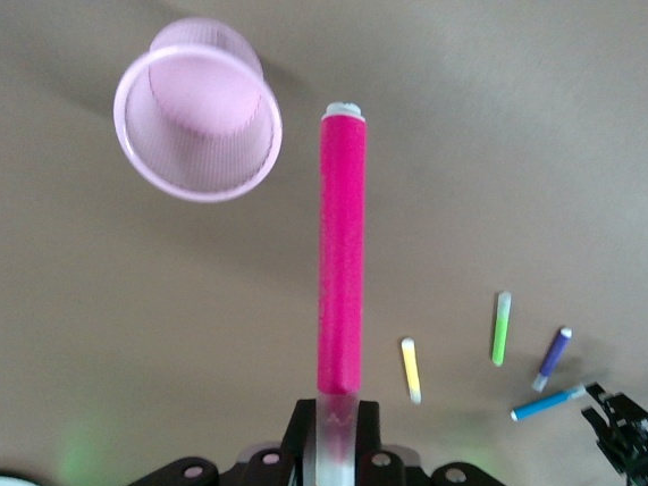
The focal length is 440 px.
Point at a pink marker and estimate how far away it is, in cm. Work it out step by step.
Pixel: (342, 124)
Edges: (319, 299), (361, 300)
Span in the image = √((361 − 319)² + (300 − 299)²) = 42 px
Actual span ≈ 1.3 cm
Depth = focal length × actual span / span in the image = 440 × 1.3 / 42 = 13.6 cm
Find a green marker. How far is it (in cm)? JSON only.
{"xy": [505, 298], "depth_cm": 54.1}
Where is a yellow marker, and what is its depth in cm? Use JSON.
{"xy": [407, 345], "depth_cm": 55.1}
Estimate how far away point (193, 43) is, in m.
0.223
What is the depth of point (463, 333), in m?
0.577
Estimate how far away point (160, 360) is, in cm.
47.5
